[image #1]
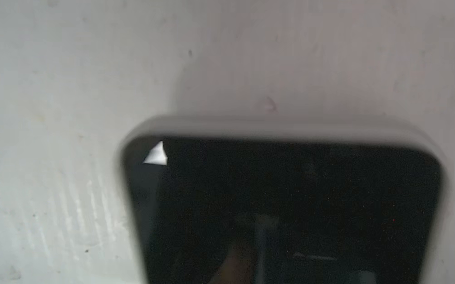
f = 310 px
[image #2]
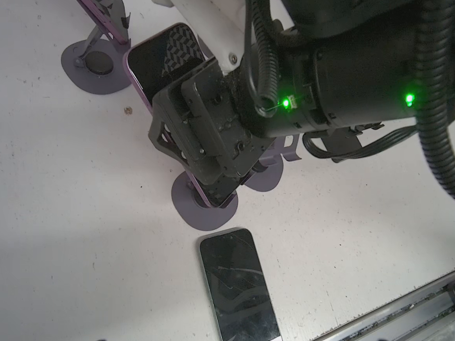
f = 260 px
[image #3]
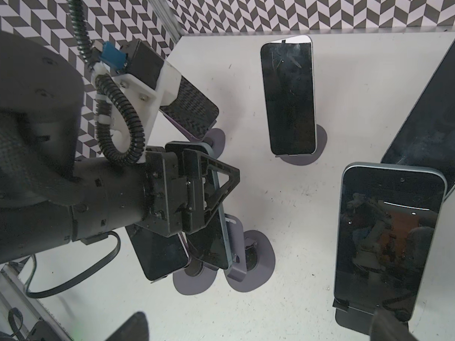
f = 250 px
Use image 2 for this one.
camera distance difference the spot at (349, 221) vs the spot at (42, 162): 99 mm.
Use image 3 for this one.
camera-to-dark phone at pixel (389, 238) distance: 192 mm.
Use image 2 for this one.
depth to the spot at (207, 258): 306 mm.
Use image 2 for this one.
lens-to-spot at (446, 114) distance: 97 mm.
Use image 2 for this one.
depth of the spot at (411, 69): 99 mm.
